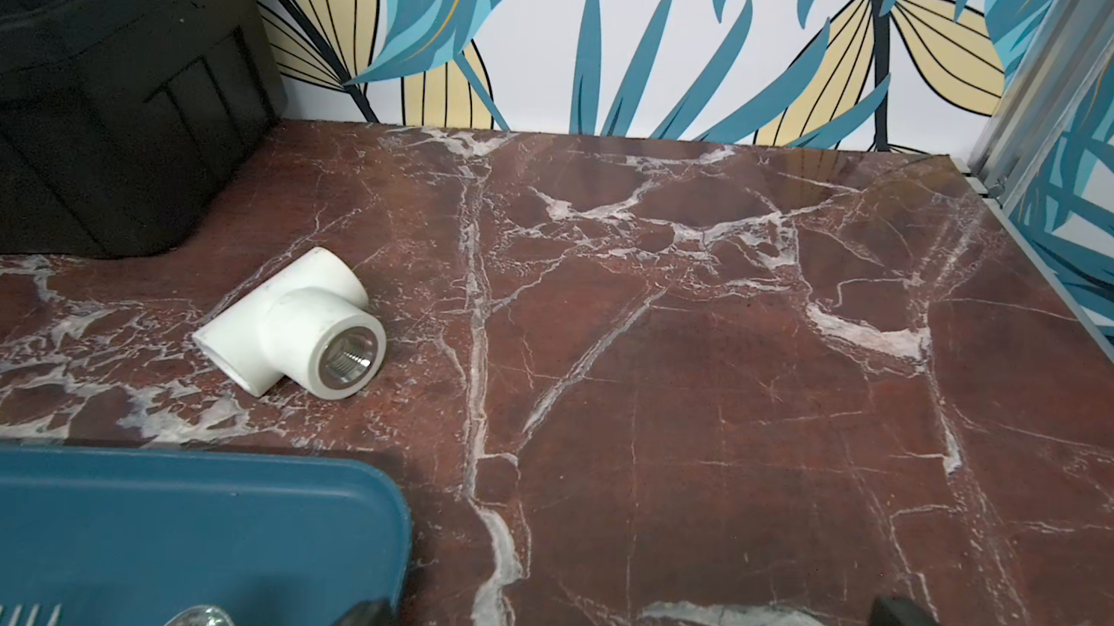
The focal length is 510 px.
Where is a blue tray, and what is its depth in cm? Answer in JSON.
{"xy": [127, 537], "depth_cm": 17.8}
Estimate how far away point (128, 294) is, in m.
0.260
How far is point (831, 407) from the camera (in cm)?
23.7
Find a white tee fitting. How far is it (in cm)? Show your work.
Pixel: (297, 331)
Opposite edges: (259, 286), (340, 397)
Span in pixels = √((340 - 259)² + (397 - 286)²) = 137 px
Real span ≈ 5.7 cm
Distance from the camera = focal length · real span / span in pixels = 510 · 5.7 / 137 = 21.2 cm
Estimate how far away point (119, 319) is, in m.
0.250
